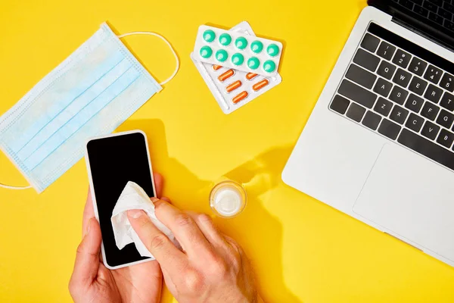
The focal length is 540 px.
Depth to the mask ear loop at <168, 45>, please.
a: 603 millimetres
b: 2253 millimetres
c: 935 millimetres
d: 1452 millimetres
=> a
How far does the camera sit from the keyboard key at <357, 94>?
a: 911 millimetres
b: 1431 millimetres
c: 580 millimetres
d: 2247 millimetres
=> c
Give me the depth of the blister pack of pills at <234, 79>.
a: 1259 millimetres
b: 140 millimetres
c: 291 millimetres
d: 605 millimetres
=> d
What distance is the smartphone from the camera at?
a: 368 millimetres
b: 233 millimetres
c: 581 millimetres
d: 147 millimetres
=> c
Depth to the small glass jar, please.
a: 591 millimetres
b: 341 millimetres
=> a
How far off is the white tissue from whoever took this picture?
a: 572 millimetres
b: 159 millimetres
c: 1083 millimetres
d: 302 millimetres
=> a
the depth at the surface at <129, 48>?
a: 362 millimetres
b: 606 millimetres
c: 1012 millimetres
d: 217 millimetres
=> b
